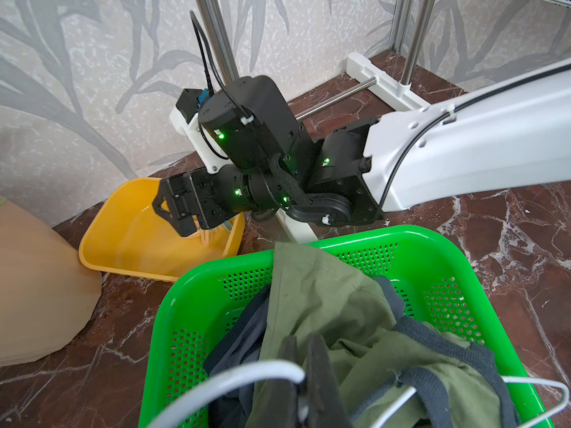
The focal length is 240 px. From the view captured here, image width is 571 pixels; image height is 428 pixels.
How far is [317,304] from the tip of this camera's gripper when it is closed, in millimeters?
188

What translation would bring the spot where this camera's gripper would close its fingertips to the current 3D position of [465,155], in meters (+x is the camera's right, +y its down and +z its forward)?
(0.107, -0.085, 0.048)

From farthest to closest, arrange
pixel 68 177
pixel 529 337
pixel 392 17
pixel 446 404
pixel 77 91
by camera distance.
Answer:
pixel 392 17
pixel 68 177
pixel 77 91
pixel 529 337
pixel 446 404

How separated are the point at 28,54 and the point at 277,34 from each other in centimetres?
41.6

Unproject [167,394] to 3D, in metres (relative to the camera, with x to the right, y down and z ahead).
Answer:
(-0.124, 0.179, 0.266)

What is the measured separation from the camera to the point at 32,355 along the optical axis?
0.354 meters

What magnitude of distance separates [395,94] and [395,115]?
0.429 metres

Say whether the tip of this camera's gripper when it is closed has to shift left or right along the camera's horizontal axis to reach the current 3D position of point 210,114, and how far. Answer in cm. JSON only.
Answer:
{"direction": "left", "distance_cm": 6.8}

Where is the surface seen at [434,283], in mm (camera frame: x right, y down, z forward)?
(200, 87, 307)

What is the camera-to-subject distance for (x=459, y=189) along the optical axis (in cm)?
16.4

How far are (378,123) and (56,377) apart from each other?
0.527 m

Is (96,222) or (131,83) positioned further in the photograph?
(131,83)

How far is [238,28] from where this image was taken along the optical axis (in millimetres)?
492

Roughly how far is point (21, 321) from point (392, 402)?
16.33 inches

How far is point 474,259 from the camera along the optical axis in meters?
0.361

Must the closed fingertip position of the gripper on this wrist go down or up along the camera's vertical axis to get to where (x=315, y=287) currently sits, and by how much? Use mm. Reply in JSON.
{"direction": "down", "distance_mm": 31}

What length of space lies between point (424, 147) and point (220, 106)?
0.517 feet

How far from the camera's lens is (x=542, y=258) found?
34.6cm

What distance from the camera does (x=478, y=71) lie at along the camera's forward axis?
0.578m

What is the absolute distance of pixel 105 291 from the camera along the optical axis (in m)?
0.428

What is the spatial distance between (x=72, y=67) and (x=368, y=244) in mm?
517

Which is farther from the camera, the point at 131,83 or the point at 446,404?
the point at 131,83

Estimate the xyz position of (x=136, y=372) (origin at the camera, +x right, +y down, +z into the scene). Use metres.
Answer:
(-0.209, 0.210, 0.358)

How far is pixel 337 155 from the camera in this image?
8.05 inches

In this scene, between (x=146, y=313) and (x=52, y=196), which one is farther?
(x=52, y=196)

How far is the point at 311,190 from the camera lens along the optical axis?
214 millimetres

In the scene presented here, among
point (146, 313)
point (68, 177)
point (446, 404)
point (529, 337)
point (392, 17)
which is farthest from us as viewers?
point (392, 17)
